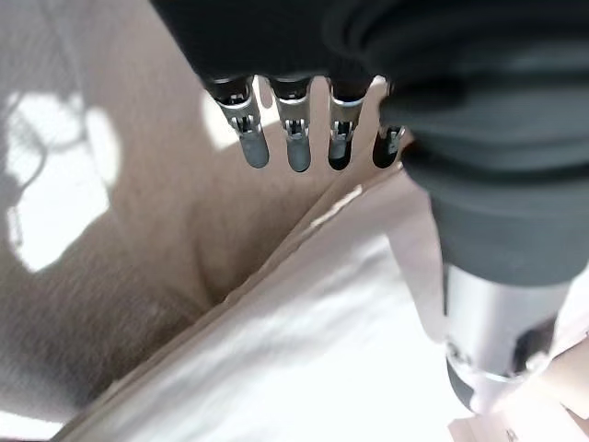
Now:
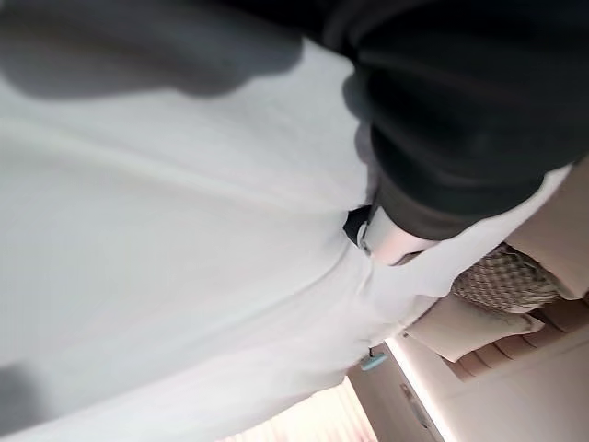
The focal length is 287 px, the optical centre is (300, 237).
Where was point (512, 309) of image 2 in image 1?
out of view
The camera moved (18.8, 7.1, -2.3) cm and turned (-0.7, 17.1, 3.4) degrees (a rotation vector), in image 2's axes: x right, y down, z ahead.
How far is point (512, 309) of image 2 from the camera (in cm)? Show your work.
Match in image 1: out of view, so can't triangulate
Depth by eye ≈ 113.0 cm
